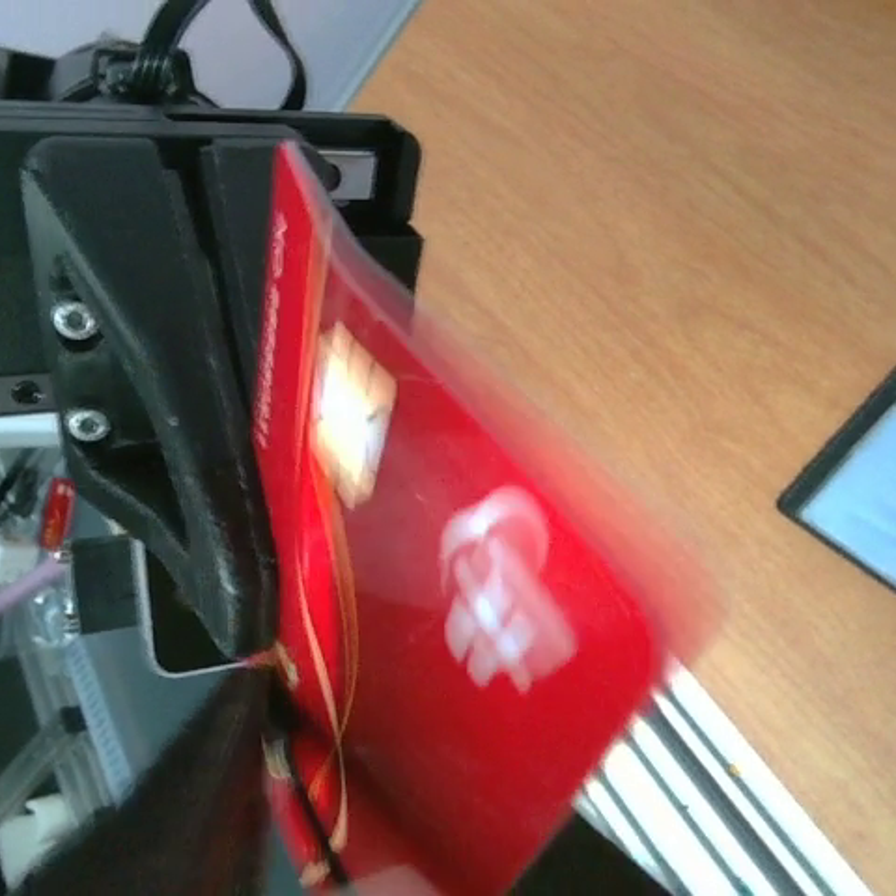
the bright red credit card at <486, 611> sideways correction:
Right by 1.0 cm
